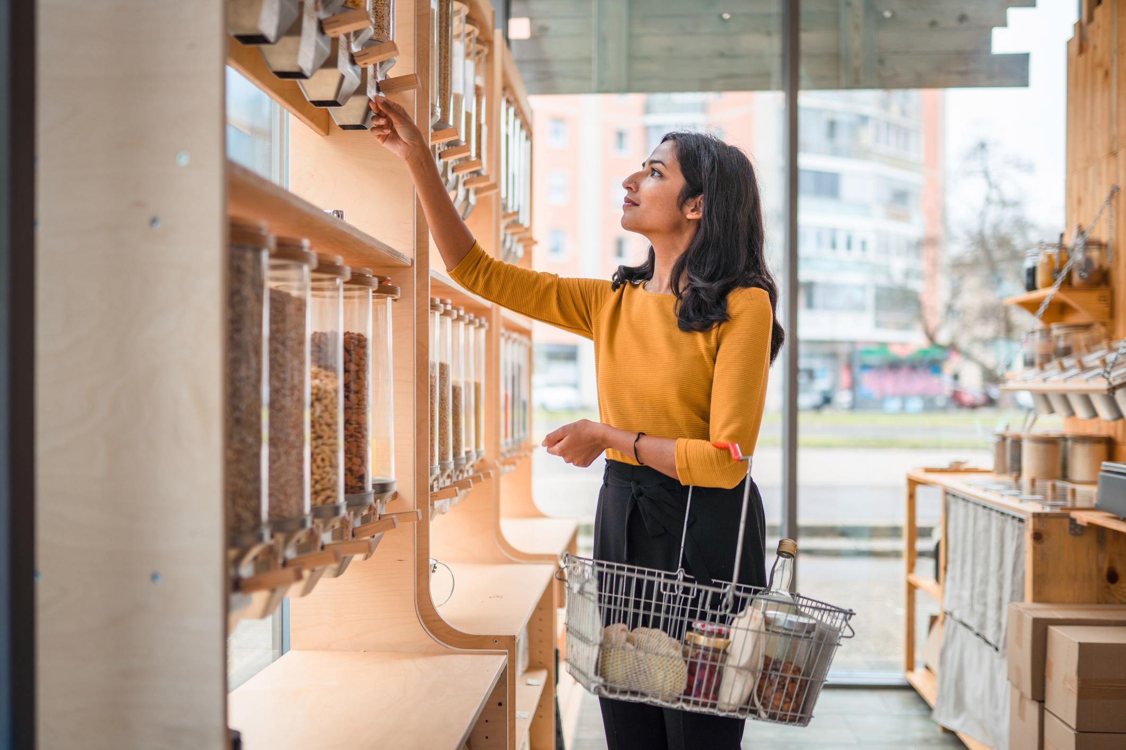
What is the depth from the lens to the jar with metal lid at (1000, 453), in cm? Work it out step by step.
Opposite edges: (1000, 433), (1000, 474)
True span across the view ~ 16.0 cm
Apparent span = 474 - 433 = 41 px
Focal length ~ 870 px
Depth = focal length * true span / apparent span = 870 * 16.0 / 41 = 339.5 cm
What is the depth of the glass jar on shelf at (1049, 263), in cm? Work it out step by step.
Opposite edges: (1053, 243), (1049, 287)
True span across the view ~ 16.6 cm
Apparent span = sqrt((1053 - 1049)**2 + (287 - 243)**2) = 44 px
Depth = focal length * true span / apparent span = 870 * 16.6 / 44 = 328.2 cm
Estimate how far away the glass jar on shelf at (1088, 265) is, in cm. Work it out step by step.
Opposite edges: (1088, 238), (1088, 286)
True span across the view ~ 17.5 cm
Apparent span = 286 - 238 = 48 px
Depth = focal length * true span / apparent span = 870 * 17.5 / 48 = 317.2 cm
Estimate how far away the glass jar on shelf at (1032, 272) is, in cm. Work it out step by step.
Opposite edges: (1032, 249), (1030, 291)
True span across the view ~ 16.5 cm
Apparent span = sqrt((1032 - 1030)**2 + (291 - 249)**2) = 42 px
Depth = focal length * true span / apparent span = 870 * 16.5 / 42 = 341.8 cm
